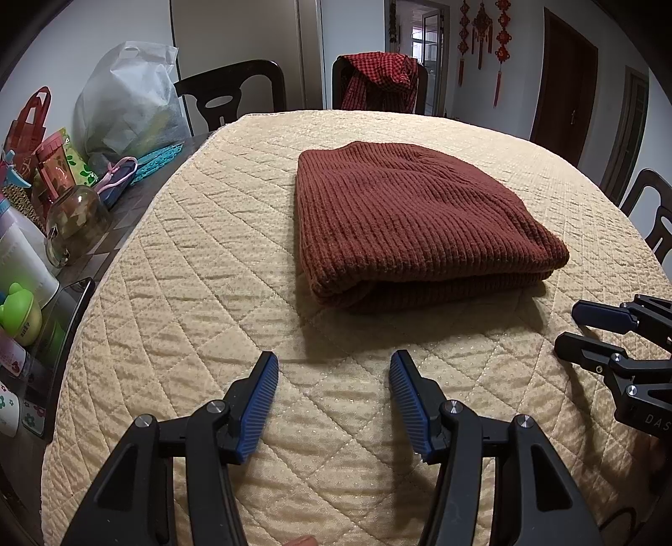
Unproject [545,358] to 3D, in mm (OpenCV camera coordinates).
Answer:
(132, 43, 116)

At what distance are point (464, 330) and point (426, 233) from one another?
60 millimetres

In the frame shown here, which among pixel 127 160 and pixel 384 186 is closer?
pixel 384 186

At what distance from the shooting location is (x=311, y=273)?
0.13m

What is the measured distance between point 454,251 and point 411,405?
7.8 centimetres

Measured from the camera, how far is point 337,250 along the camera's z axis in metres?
0.12

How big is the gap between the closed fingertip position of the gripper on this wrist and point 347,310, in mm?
29

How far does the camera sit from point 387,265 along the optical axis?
116mm

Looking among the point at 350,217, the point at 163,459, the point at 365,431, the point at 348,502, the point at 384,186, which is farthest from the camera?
the point at 384,186

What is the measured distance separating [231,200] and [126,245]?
0.12m

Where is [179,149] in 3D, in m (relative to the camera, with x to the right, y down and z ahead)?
(-0.334, -0.305, 0.433)

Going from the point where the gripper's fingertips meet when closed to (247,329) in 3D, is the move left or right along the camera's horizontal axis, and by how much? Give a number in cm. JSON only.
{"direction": "left", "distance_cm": 4.8}

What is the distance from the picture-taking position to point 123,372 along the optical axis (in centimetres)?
11.8

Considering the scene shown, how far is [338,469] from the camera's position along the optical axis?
0.09 metres

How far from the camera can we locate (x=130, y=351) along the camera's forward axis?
0.423 feet

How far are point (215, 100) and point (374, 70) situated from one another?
60.5cm

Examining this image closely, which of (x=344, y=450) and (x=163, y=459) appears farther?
(x=344, y=450)

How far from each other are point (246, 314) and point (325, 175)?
11.9cm

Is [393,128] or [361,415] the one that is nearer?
[361,415]

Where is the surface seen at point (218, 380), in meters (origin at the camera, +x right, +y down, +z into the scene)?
(-0.060, 0.048, 0.120)

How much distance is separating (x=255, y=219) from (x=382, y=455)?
0.647 feet

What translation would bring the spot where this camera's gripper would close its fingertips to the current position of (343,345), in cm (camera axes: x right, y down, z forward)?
(0.6, -0.5, 0.3)

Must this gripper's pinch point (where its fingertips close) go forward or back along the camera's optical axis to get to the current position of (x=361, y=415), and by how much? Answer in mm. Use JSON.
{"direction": "back", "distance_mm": 22}

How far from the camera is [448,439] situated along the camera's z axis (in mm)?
64

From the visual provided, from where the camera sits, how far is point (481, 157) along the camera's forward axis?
1.053ft

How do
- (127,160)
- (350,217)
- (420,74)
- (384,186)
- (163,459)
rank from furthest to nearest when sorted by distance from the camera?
(420,74)
(127,160)
(384,186)
(350,217)
(163,459)

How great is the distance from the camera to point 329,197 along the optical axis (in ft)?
0.51
